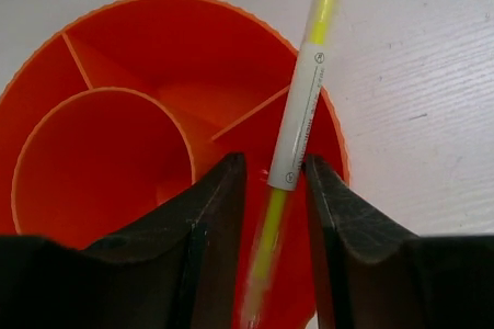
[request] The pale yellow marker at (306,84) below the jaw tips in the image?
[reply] No.
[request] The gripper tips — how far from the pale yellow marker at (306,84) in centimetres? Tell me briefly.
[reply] The gap is 3.0 centimetres.
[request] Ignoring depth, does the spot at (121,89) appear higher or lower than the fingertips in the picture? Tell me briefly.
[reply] The spot at (121,89) is higher in the picture.
